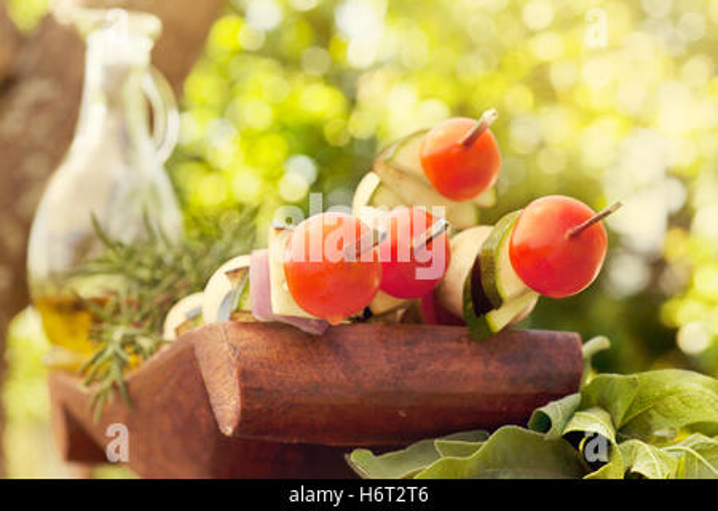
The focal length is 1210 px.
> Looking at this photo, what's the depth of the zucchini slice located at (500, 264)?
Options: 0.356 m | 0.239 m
0.356 m
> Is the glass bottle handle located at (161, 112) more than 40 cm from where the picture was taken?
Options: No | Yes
Yes
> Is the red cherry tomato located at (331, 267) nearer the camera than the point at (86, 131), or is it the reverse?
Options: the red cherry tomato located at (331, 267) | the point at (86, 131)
the red cherry tomato located at (331, 267)
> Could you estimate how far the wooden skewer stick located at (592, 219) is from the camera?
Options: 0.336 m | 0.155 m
0.336 m
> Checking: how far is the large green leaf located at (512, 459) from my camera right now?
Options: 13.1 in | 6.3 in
13.1 in
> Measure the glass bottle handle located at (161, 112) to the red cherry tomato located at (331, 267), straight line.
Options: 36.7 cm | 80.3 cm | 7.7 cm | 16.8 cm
36.7 cm
